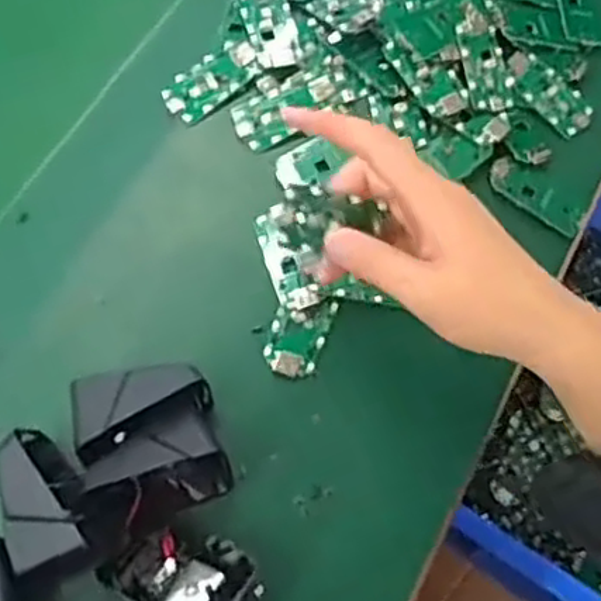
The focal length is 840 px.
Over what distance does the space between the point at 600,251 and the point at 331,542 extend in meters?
0.55

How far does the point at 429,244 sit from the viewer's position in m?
0.38

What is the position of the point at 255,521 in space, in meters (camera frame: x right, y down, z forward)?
(-0.023, 0.111, 0.443)

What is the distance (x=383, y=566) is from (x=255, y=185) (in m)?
0.22

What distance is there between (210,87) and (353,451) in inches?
9.28

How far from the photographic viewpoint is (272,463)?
452 millimetres

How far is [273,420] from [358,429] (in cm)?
4.6

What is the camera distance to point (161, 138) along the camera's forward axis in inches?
20.03

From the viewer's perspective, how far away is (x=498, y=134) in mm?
513

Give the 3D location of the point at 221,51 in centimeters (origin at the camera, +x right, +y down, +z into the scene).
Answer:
(-5.0, -15.8, 52.2)

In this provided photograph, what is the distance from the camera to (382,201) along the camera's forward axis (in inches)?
16.40

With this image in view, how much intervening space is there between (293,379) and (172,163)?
0.15m

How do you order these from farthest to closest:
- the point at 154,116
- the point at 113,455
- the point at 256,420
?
1. the point at 154,116
2. the point at 256,420
3. the point at 113,455

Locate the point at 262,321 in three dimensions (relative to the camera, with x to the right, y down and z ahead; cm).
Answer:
(-2.1, 1.1, 47.6)

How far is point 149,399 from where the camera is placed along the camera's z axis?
419mm

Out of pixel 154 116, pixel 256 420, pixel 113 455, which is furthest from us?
pixel 154 116

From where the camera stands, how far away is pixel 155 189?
19.84 inches

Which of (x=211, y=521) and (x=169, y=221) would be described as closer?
(x=211, y=521)

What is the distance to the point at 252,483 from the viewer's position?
0.45m

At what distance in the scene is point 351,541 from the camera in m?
0.44

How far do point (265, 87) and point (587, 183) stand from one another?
8.40 inches

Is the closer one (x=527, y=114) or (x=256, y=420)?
(x=256, y=420)
